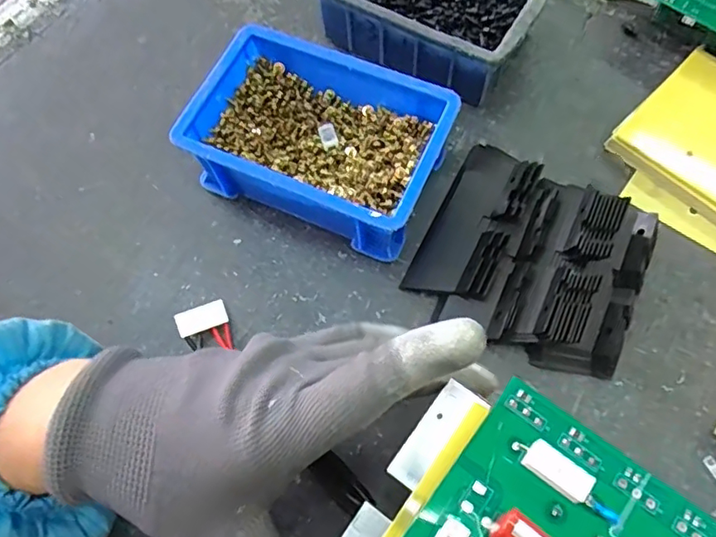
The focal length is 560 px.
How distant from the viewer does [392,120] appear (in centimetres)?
35.2

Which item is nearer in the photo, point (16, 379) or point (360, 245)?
point (16, 379)

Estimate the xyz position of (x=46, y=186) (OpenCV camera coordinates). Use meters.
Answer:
(-0.213, -0.056, 0.381)

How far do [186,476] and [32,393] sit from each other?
84 mm

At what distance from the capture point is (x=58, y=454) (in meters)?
0.20

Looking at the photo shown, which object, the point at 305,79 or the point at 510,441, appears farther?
the point at 305,79

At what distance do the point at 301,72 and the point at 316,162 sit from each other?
0.07 metres

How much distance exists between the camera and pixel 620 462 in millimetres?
205

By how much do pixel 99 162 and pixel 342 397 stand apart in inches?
11.15

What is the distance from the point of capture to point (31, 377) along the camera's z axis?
23.4cm

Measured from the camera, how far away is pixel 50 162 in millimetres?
390

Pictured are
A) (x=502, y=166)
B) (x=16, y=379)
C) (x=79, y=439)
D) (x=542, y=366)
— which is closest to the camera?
(x=79, y=439)

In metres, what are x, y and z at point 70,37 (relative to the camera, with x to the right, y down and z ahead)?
(-0.223, -0.179, 0.433)

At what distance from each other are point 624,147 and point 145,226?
0.32 m

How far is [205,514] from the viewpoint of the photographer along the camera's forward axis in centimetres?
20.3

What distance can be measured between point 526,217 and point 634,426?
13.3cm

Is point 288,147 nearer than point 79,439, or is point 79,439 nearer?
point 79,439

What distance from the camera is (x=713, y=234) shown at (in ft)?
1.15

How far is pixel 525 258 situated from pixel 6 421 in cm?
26.7

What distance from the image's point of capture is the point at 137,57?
1.373 feet

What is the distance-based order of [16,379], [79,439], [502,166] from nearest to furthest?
[79,439], [16,379], [502,166]

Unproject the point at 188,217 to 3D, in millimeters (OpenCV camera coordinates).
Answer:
(-111, -33, 366)

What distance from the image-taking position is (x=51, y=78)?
0.42 metres
